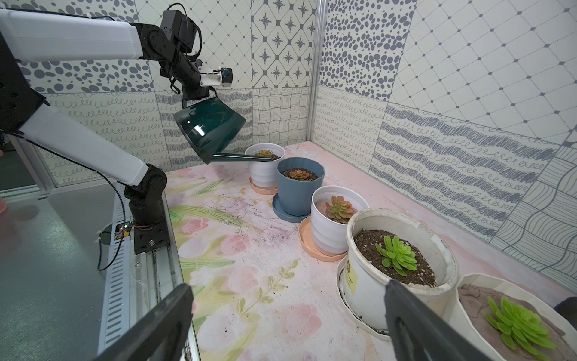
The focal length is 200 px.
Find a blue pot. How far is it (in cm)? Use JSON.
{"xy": [295, 191], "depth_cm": 52.8}
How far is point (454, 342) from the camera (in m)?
0.060
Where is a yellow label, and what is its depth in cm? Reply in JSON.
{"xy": [351, 275], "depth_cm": 36.1}
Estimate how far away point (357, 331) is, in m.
0.358
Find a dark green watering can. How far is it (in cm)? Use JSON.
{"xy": [209, 123], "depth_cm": 55.6}
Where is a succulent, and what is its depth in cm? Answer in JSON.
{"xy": [399, 256], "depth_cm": 33.4}
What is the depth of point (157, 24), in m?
0.614
